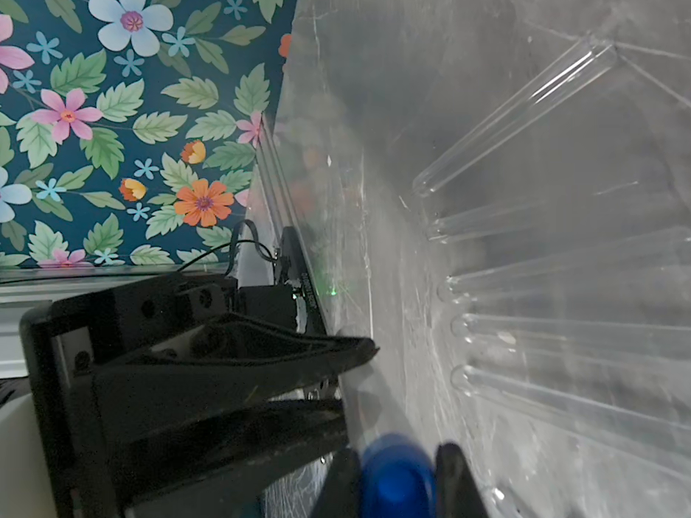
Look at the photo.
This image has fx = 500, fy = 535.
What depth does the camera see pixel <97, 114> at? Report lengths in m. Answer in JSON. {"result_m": 0.678}
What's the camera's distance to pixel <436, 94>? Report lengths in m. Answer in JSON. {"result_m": 0.289}
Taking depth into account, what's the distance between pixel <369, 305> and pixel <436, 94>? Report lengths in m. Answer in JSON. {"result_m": 0.160}
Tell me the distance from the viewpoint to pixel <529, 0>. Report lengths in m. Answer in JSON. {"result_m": 0.216}
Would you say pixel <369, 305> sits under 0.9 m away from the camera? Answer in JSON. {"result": true}
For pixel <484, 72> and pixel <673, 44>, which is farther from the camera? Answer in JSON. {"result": "pixel <484, 72>"}
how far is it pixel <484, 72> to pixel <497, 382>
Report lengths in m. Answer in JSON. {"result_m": 0.148}
